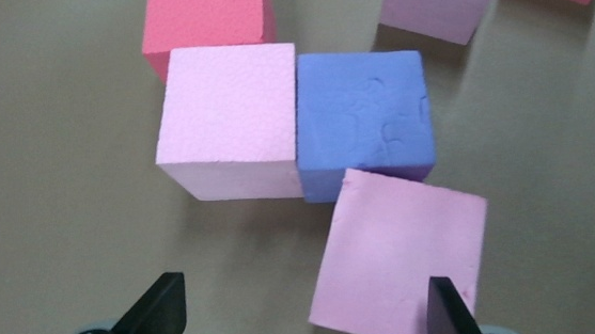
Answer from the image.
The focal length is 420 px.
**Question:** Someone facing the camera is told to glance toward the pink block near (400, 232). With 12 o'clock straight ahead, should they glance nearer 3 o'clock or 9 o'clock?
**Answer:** 9 o'clock

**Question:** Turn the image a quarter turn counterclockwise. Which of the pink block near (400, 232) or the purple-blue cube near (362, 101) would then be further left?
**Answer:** The purple-blue cube

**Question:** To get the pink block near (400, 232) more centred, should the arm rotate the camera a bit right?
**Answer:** Yes

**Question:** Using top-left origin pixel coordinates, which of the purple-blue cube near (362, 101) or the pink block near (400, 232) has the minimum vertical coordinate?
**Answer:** The purple-blue cube

